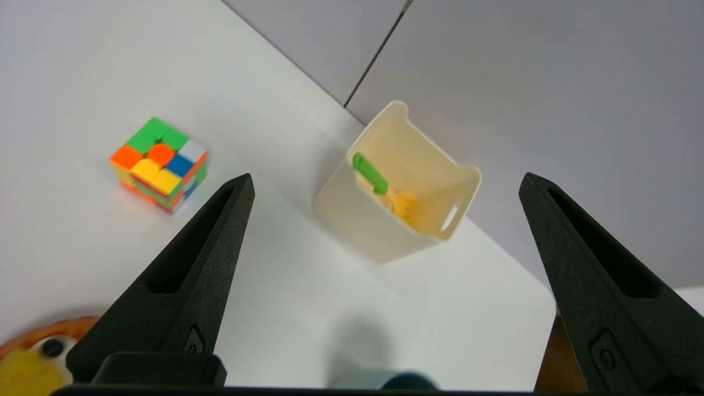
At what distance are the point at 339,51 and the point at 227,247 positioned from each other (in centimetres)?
38.3

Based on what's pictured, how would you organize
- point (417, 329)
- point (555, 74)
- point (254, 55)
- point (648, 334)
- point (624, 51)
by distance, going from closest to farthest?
point (648, 334), point (624, 51), point (555, 74), point (417, 329), point (254, 55)

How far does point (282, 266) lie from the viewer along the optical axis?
1.236 feet

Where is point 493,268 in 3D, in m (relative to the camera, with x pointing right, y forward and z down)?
(0.189, 0.487, 0.093)

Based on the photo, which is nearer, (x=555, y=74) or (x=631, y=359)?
(x=631, y=359)

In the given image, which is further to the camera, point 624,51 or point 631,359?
point 624,51

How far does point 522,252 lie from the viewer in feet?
1.61

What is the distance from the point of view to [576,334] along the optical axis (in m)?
0.09

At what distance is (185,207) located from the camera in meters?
0.36

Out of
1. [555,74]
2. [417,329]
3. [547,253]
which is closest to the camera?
[547,253]

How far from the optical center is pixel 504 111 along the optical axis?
37.2 centimetres

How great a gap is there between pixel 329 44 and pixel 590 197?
34.4cm

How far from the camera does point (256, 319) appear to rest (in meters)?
0.35

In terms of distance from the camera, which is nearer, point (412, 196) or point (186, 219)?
point (186, 219)

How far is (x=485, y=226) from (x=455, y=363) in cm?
18.5

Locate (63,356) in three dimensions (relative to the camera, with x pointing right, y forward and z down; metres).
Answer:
(-0.197, 0.239, 0.106)

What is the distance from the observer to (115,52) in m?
0.39

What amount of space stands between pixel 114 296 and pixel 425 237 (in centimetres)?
27.6

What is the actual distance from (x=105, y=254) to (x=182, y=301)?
31.2 centimetres

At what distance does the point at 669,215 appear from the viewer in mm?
355

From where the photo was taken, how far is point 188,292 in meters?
0.07

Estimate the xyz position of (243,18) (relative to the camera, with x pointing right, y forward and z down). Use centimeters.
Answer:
(-14.8, 47.0, -24.1)

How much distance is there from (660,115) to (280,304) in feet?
1.26
